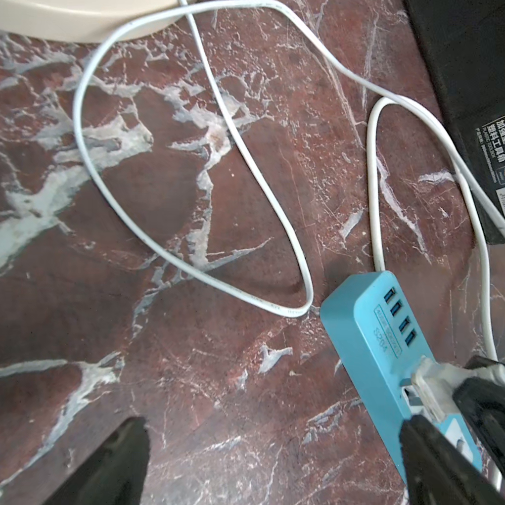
**Question:** need to line the fingers up with the light-blue power strip at <368, 319>, which way, left or right?
**Answer:** Right.

**Question:** How far should I advance the hand so its fingertips are level with the light-blue power strip at <368, 319> in millimeters?
**Answer:** 98 millimetres.

